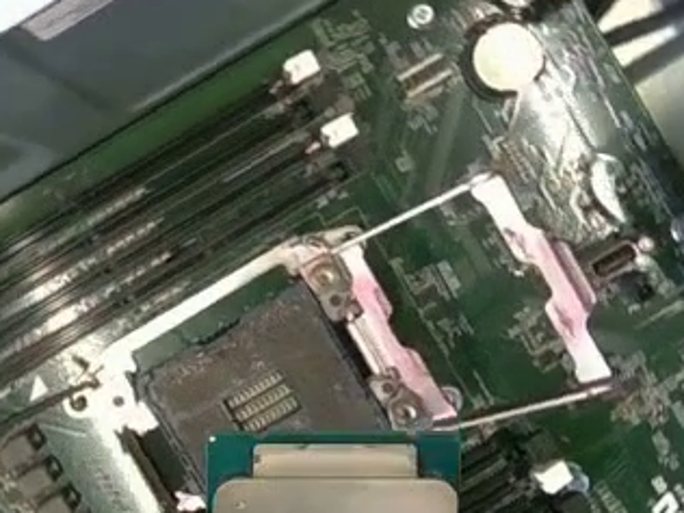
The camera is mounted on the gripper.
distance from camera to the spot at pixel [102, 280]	25.2 centimeters
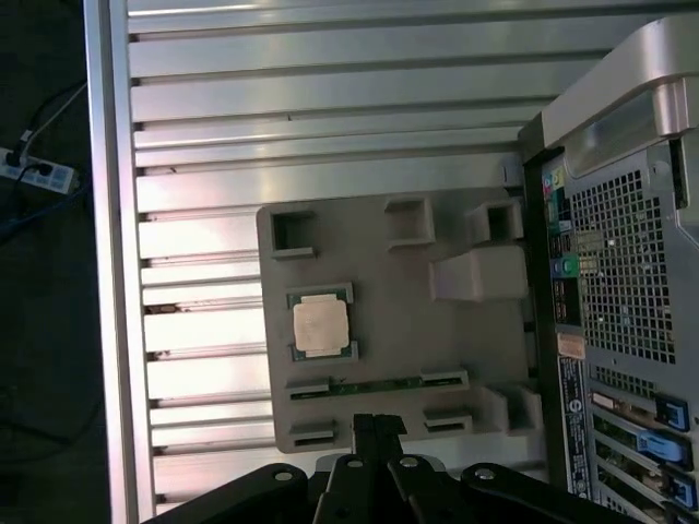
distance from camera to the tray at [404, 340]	36.1 centimeters
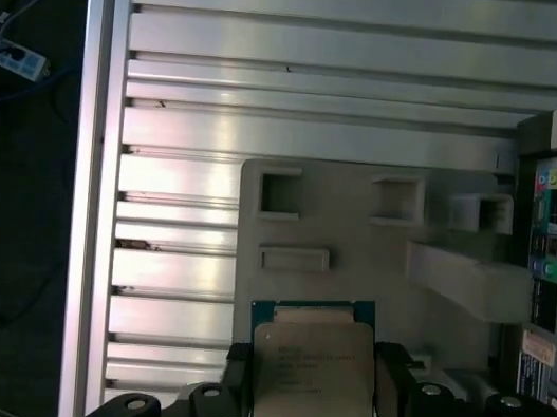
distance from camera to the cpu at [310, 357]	14.7 centimeters
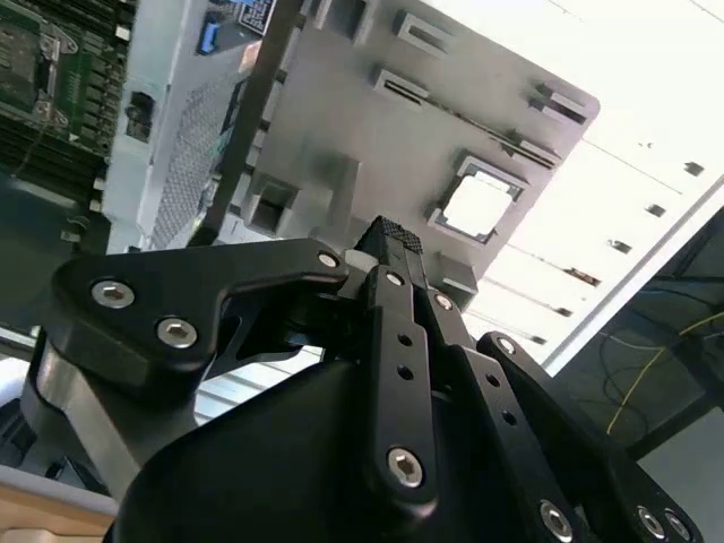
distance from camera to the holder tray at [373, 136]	33.9 centimeters
